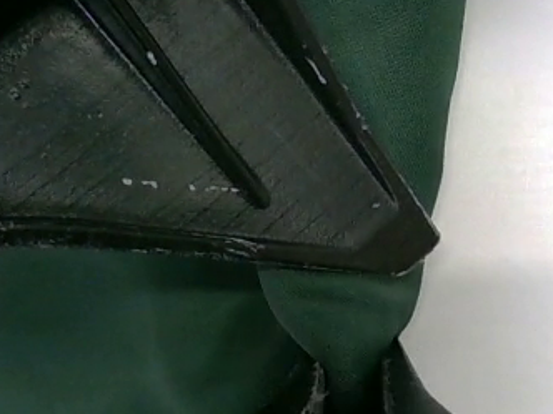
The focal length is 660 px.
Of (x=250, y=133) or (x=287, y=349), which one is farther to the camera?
(x=287, y=349)

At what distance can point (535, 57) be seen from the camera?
5.54 inches

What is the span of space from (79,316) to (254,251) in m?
0.09

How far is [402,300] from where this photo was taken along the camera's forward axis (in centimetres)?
13.9

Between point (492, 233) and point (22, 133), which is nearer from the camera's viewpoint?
point (22, 133)

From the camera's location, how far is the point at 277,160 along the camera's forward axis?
0.11 meters

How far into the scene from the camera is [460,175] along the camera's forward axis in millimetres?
146

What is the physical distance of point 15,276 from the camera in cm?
19.4

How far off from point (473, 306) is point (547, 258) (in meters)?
0.02

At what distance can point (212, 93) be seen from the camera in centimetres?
10.8

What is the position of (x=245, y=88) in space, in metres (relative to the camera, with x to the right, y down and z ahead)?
(-0.005, -0.019, 0.109)

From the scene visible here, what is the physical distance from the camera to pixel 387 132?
138 mm

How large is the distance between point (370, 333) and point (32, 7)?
85 mm

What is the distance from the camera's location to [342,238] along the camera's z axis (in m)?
0.12

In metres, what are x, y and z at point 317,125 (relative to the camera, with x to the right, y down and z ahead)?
(0.007, -0.014, 0.113)

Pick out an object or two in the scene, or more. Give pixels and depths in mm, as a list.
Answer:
- napkin (67, 354): 190 mm

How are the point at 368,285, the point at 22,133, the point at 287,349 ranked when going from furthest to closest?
1. the point at 287,349
2. the point at 368,285
3. the point at 22,133
